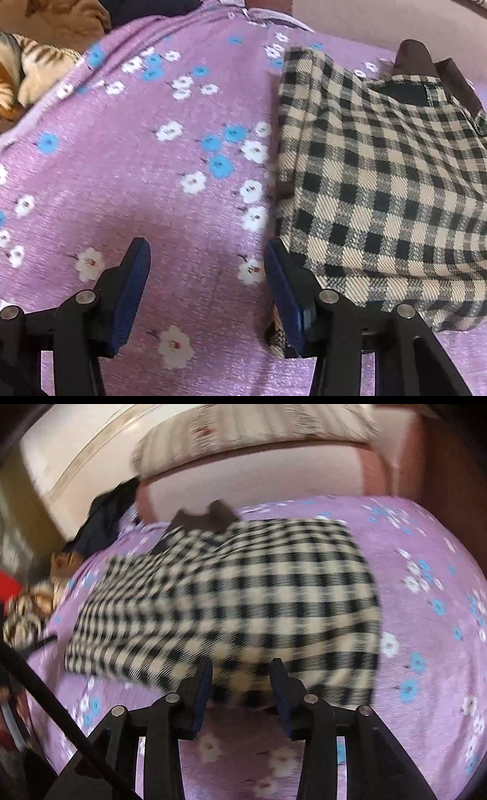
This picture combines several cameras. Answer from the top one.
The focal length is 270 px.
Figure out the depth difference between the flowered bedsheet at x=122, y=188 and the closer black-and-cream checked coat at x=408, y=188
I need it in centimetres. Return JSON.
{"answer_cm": 3}

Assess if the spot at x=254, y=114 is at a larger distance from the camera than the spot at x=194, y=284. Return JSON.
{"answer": true}

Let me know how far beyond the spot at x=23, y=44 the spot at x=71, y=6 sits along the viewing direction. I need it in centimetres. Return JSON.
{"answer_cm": 4}

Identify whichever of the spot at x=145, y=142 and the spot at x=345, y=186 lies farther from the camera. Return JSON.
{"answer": "spot at x=145, y=142"}

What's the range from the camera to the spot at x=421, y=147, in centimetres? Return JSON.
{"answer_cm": 21}

